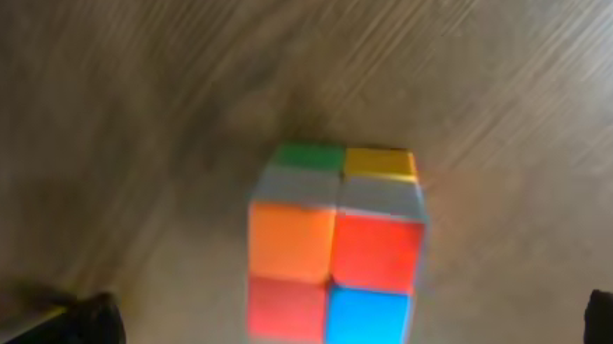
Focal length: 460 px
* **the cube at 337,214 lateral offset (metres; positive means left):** 0.001
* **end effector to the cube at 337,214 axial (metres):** 0.033
